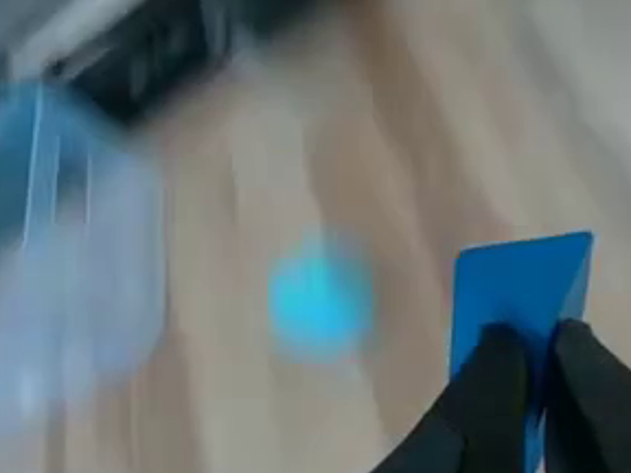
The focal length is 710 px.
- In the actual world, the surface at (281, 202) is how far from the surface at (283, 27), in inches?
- 4.6 in.
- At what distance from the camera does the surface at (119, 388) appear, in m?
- 0.381 m.
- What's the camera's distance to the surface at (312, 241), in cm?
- 33.4 cm.
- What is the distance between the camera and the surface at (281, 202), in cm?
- 35.8 cm.
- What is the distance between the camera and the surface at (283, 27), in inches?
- 16.3 in.
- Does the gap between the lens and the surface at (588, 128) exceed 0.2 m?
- Yes.
